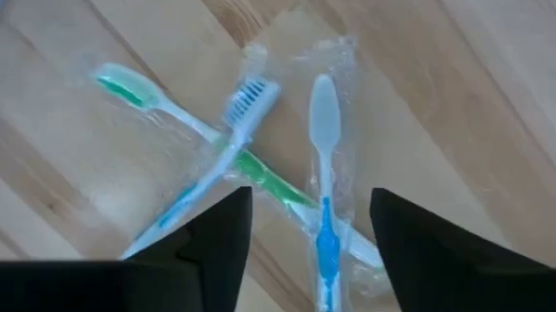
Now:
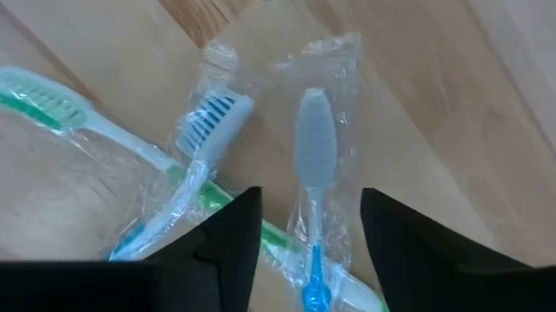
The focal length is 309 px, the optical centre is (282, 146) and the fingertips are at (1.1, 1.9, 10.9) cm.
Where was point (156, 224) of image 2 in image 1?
[201, 185]
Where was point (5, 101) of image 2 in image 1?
[109, 87]
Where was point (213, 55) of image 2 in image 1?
[250, 52]
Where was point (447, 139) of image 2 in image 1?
[433, 117]
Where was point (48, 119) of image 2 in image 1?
[136, 100]
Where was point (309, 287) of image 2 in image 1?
[320, 235]
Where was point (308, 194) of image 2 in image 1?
[320, 158]
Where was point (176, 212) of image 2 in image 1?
[217, 175]
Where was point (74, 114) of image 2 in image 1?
[151, 98]
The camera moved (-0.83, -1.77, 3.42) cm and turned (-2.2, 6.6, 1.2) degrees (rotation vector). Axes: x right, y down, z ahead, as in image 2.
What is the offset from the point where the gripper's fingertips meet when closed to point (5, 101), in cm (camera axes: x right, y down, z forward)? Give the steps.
In image 1: (109, 87)
Lens distortion: small
Without the rotation = (109, 87) rotated by (2.2, -6.6, -1.2) degrees = (56, 74)
Shift in x = 56 - 5 = 51 px
Pixels from centre = 56 - 282 = -226 px
Depth = (focal length × move right - pixels from centre × move ahead) / shift = (309 × (-0.83) - (-226) × 3.42) / 51 = (-256.47 - (-772.92)) / 51 = 516.45 / 51 = 10.1 cm
Right of the camera = (x - centre x) × depth / focal length = (5 - 282) × 10.1 / 309 = -9.1 cm
Down from the camera = (y - centre y) × depth / focal length = (101 - 146) × 10.1 / 309 = -1.5 cm
Offset = (right, down, depth) - fingertips = (-9.1, -1.5, 10.1) - (1.1, 1.9, 10.9) = (-10.2, -3.4, -0.8) cm
Would closing now pinch that exact spot? no
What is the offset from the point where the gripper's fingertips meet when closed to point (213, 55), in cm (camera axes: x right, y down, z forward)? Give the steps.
In image 1: (250, 52)
Lens distortion: small
Without the rotation = (250, 52) rotated by (2.2, -6.6, -1.2) degrees = (211, 38)
Shift in y = 38 - 55 = -17 px
Pixels from centre = 38 - 146 = -108 px
Depth = (focal length × move down - pixels from centre × move ahead) / shift = (309 × (-1.77) - (-108) × 3.42) / (-17) = (-546.93 - (-369.36)) / (-17) = -177.57 / (-17) = 10.4 cm
Right of the camera = (x - centre x) × depth / focal length = (213 - 282) × 10.4 / 309 = -2.3 cm
Down from the camera = (y - centre y) × depth / focal length = (55 - 146) × 10.4 / 309 = -3.1 cm
Offset = (right, down, depth) - fingertips = (-2.3, -3.1, 10.4) - (1.1, 1.9, 10.9) = (-3.4, -5.0, -0.5) cm
Would closing now pinch that exact spot? no
